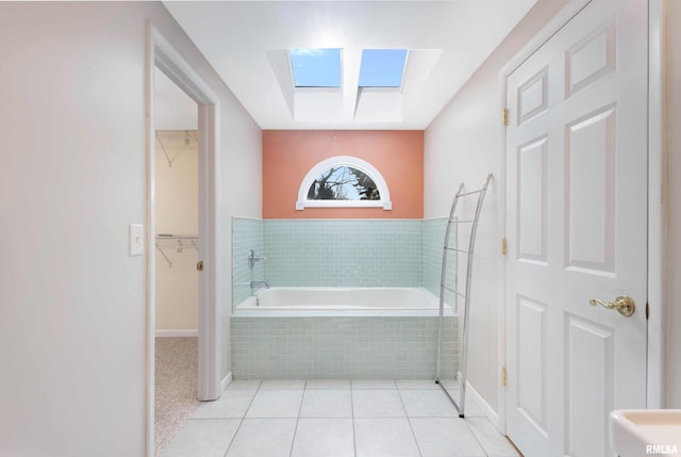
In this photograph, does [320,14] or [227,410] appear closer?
[320,14]

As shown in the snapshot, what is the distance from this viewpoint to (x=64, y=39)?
96cm

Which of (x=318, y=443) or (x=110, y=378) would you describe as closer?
(x=110, y=378)

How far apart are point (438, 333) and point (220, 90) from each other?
252 cm

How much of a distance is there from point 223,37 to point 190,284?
2.70 meters

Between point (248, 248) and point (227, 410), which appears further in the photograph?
point (248, 248)

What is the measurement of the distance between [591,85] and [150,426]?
7.68 feet

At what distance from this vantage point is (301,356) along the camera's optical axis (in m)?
2.50

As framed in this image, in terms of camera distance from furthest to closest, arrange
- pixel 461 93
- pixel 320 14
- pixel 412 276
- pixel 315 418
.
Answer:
pixel 412 276 → pixel 461 93 → pixel 315 418 → pixel 320 14

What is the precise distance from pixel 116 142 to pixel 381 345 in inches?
86.5

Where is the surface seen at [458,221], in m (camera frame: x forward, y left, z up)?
(2.50, -0.95, 0.06)

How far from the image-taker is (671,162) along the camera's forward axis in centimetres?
92

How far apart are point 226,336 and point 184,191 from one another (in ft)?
6.36

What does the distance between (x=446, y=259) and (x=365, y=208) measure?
3.94 ft

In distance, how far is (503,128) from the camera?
1.80 m

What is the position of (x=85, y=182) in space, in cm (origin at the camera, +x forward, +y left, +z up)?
(104, 86, 15)

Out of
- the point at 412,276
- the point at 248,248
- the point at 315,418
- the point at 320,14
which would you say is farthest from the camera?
the point at 412,276

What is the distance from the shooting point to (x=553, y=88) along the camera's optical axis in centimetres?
139

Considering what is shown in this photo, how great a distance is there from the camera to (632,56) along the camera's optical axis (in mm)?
1018

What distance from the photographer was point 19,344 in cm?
83

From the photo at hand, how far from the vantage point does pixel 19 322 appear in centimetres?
83

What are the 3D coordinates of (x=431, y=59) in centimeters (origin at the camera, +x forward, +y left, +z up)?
(220, -65, 120)

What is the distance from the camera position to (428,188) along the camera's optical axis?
11.2 feet
